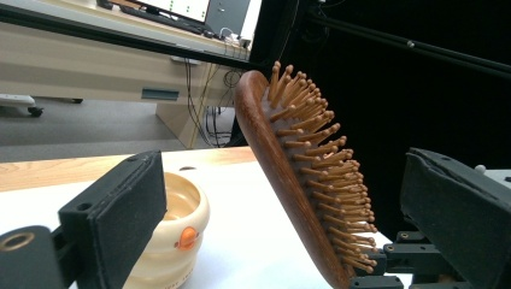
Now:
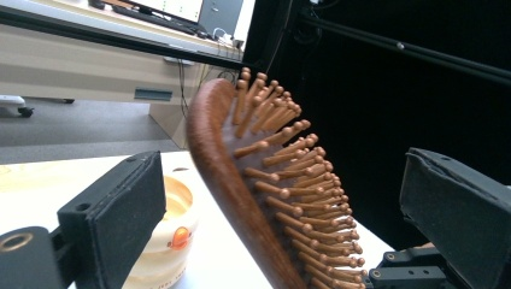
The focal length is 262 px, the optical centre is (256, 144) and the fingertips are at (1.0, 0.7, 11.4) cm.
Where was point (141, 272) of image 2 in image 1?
[146, 273]
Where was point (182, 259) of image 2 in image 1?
[189, 260]
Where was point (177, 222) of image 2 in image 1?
[184, 221]
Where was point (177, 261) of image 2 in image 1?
[184, 262]
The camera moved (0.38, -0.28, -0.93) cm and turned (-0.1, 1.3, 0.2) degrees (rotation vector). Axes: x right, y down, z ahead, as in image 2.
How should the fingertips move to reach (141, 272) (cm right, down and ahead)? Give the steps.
Match in image 1: (146, 273)
Lens distortion: small
With the camera's turn undone = (146, 273) rotated by (0.1, -1.3, -0.2) degrees = (139, 274)
Parallax in x = 139 - 141 = -2 px, too small to triangulate
Estimated depth ~ 24.5 cm
Right of the camera = (x - centre x) * depth / focal length = (141 - 256) * 24.5 / 262 = -10.8 cm
Down from the camera = (y - centre y) * depth / focal length = (272 - 144) * 24.5 / 262 = 12.0 cm
Offset = (right, down, depth) - fingertips = (-10.8, 12.0, 24.5) - (1.0, 0.7, 11.4) = (-11.8, 11.3, 13.1) cm
Between the fingers? no
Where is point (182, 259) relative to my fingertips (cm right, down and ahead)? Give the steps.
Match in image 1: (189, 260)
Lens distortion: small
With the camera's turn undone = (189, 260) rotated by (0.1, -1.3, -0.2) degrees = (183, 260)
Parallax in x = 183 - 182 = 1 px, too small to triangulate
Estimated depth ~ 27.1 cm
Right of the camera = (x - centre x) * depth / focal length = (182 - 256) * 27.1 / 262 = -7.7 cm
Down from the camera = (y - centre y) * depth / focal length = (259 - 144) * 27.1 / 262 = 11.9 cm
Offset = (right, down, depth) - fingertips = (-7.7, 11.9, 27.1) - (1.0, 0.7, 11.4) = (-8.7, 11.2, 15.7) cm
Between the fingers? no
